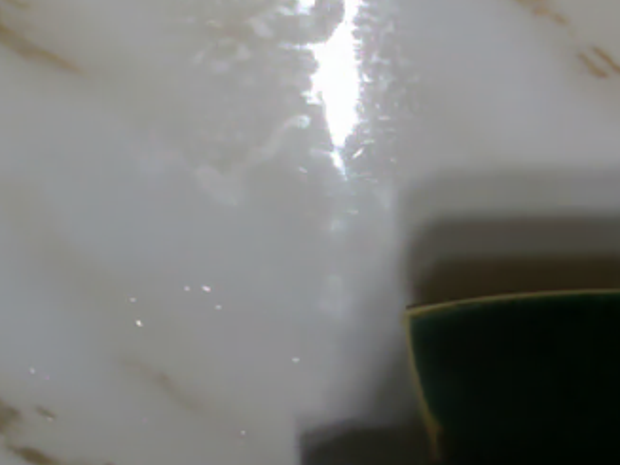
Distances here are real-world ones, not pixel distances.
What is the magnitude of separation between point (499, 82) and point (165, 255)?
0.332 ft

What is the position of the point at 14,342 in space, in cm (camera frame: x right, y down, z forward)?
(-7.9, 3.0, 24.3)

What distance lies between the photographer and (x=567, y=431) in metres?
0.153

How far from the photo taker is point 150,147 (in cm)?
23.6

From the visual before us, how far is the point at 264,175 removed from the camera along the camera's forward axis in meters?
0.234

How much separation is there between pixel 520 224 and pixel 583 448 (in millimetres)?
89

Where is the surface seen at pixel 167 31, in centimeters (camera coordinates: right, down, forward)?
(-3.7, -5.3, 23.3)

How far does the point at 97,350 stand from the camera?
9.51 inches

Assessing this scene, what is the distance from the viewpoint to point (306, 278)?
0.235m

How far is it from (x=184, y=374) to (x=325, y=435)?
4.2 cm

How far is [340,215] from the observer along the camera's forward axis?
23.3cm

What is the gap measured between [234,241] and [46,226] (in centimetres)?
4.9

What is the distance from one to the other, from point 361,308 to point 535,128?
68 millimetres

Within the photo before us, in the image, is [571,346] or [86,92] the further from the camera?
[86,92]

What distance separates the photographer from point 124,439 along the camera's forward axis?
0.797ft

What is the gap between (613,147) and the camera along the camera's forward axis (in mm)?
226

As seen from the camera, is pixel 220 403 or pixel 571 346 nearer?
pixel 571 346

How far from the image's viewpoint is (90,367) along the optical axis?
0.242 metres

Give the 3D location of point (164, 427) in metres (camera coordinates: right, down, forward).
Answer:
(-0.040, 0.054, 0.242)

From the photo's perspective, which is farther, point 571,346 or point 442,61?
point 442,61

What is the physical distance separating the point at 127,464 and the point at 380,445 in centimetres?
6.9
